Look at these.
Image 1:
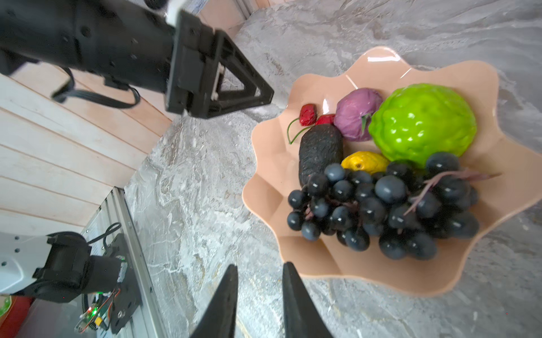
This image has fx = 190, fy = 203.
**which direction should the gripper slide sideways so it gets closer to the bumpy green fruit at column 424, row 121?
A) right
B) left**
A

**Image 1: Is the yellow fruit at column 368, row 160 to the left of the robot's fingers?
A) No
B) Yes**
A

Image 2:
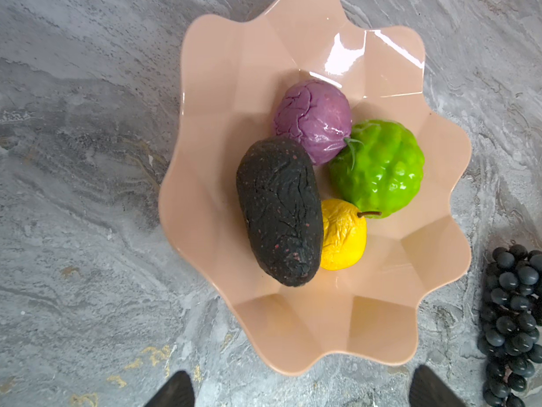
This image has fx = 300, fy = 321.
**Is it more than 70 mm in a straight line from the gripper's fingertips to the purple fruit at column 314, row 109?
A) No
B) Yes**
B

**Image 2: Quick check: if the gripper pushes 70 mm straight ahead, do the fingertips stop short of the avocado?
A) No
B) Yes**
B

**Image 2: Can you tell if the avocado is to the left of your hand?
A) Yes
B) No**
A

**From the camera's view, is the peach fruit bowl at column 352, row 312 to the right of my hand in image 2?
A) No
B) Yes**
B

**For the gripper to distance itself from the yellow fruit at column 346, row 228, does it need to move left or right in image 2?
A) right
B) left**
B

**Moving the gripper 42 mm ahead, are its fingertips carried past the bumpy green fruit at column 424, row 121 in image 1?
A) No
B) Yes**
A

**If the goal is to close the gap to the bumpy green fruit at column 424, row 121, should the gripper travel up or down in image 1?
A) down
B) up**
B

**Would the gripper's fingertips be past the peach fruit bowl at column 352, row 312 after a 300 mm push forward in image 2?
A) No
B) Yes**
B

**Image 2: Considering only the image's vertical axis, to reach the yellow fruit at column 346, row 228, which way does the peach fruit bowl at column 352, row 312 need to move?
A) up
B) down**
A

